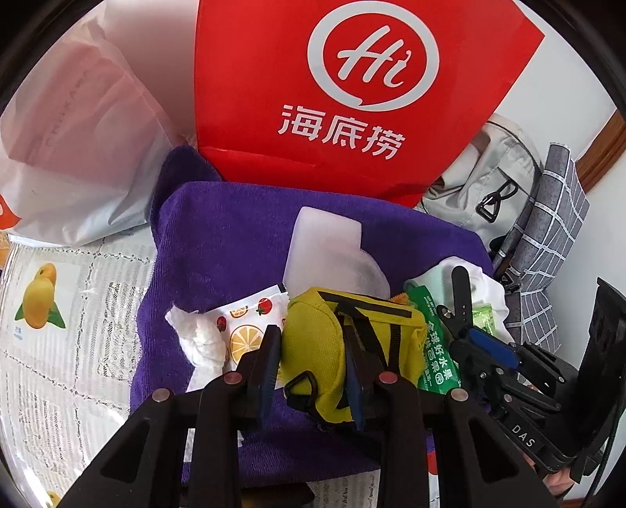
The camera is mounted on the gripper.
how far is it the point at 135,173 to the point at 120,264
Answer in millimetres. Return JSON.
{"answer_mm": 76}
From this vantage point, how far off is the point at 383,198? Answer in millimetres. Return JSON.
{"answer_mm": 220}
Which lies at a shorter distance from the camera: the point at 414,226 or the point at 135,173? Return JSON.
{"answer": "point at 135,173"}
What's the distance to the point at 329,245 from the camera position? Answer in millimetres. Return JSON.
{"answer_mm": 164}
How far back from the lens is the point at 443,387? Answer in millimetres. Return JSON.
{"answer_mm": 159}
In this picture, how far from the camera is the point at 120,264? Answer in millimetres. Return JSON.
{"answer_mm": 156}
